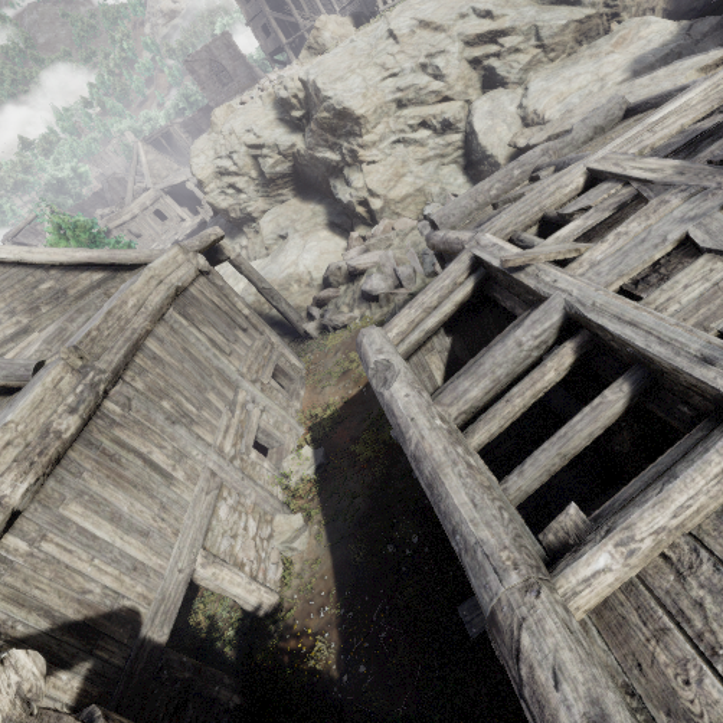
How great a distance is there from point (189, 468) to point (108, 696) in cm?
325

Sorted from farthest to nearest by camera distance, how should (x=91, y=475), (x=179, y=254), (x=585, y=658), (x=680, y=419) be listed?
(x=179, y=254) → (x=91, y=475) → (x=680, y=419) → (x=585, y=658)

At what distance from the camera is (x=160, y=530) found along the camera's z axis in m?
7.37

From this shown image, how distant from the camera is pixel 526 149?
12.6 meters

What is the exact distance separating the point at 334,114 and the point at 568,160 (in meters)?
10.6

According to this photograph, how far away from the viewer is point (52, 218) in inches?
873

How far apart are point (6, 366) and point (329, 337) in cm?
807

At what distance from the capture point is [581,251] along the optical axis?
5180mm

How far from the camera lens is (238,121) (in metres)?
19.2

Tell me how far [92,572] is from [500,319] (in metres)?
6.56

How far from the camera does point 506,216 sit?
260 inches

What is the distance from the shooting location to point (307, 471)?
1035 cm

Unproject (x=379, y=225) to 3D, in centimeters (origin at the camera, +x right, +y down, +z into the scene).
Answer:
(65, -459, 1519)

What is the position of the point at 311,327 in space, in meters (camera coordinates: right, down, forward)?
(-1.52, -1.12, 14.85)

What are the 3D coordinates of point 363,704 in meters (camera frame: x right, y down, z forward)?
(0.07, 4.57, 6.49)

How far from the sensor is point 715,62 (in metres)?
9.27

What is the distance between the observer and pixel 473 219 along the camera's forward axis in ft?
27.7

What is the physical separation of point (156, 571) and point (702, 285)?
7.61 meters

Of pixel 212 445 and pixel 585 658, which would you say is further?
pixel 212 445

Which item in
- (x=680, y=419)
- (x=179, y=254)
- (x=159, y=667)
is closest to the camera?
(x=680, y=419)

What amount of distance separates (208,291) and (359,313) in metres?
4.45

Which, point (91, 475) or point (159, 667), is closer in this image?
point (159, 667)

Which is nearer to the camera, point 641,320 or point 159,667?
point 641,320
